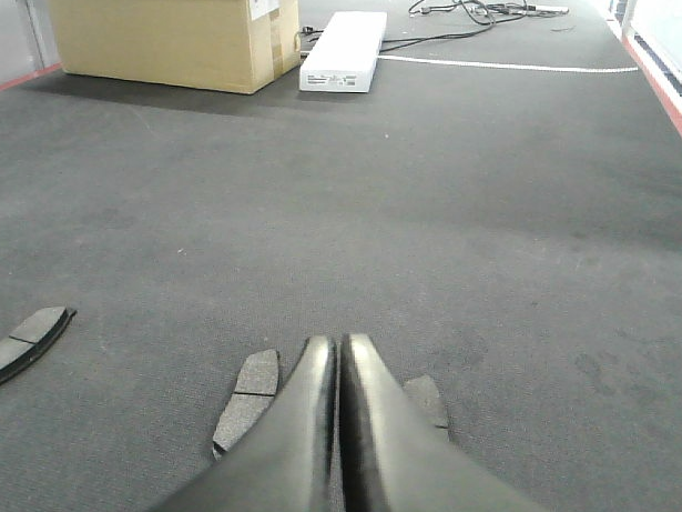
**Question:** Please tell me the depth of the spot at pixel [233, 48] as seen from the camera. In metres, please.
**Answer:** 1.028

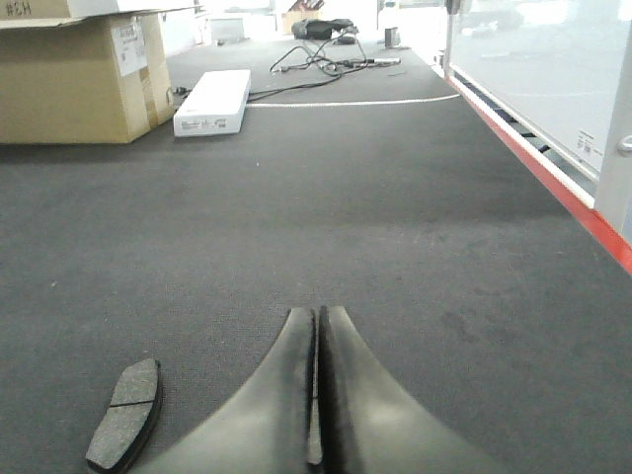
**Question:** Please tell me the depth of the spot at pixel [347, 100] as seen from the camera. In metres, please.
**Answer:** 1.343

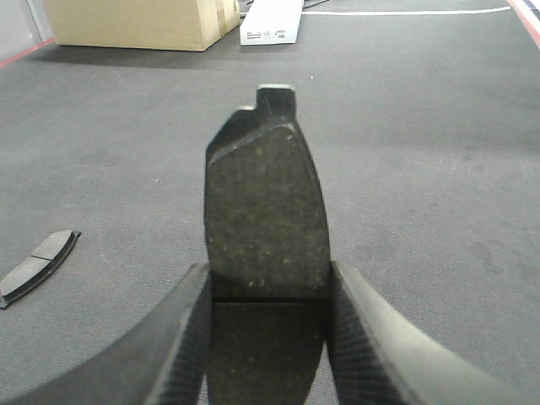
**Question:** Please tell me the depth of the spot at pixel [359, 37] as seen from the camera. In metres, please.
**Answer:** 1.059

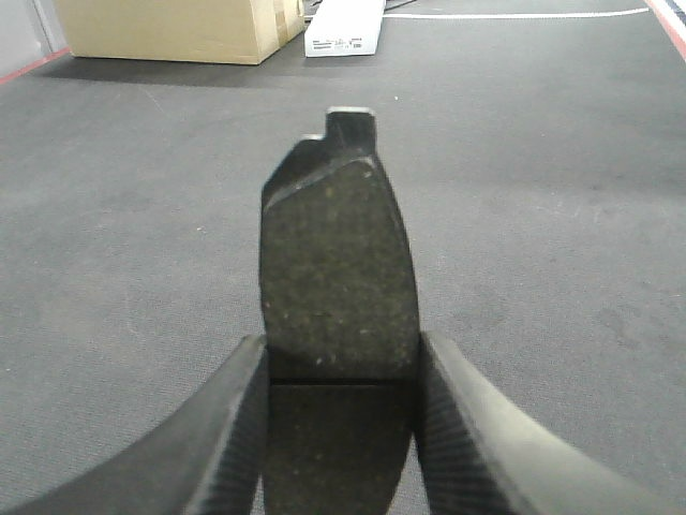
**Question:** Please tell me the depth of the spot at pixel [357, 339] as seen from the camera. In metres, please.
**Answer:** 0.117

